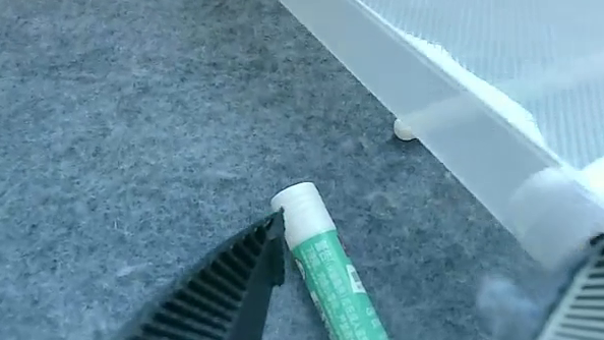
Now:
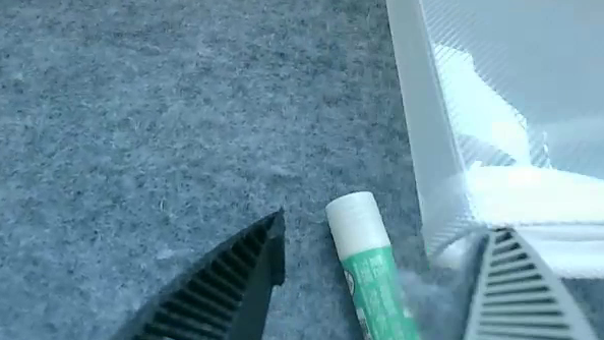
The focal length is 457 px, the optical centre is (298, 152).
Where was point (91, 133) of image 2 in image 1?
[38, 167]
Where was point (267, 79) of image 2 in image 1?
[204, 90]
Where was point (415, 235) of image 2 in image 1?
[360, 216]
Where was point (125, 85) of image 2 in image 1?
[66, 115]
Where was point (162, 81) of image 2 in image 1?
[101, 107]
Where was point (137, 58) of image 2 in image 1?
[75, 88]
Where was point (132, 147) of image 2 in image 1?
[80, 174]
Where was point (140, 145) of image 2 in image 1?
[88, 170]
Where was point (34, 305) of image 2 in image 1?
out of view
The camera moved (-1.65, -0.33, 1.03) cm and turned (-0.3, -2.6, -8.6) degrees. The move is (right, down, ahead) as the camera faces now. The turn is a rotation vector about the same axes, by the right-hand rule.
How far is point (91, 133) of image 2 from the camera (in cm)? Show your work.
In image 1: (38, 167)
Lens distortion: small
Without the rotation = (38, 167) rotated by (0.3, 2.6, 8.6) degrees = (66, 128)
Parallax in x = 66 - 91 = -25 px
Pixels from centre = 66 - 298 = -232 px
Depth = (focal length * move right - pixels from centre * move ahead) / parallax = (457 * (-1.65) - (-232) * 1.03) / (-25) = (-754.05 - (-238.96)) / (-25) = -515.09 / (-25) = 20.6 cm
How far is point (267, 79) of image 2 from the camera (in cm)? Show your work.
In image 1: (204, 90)
Lens distortion: small
Without the rotation = (204, 90) rotated by (0.3, 2.6, 8.6) degrees = (236, 76)
Parallax in x = 236 - 267 = -31 px
Pixels from centre = 236 - 298 = -62 px
Depth = (focal length * move right - pixels from centre * move ahead) / parallax = (457 * (-1.65) - (-62) * 1.03) / (-31) = (-754.05 - (-63.86)) / (-31) = -690.19 / (-31) = 22.3 cm
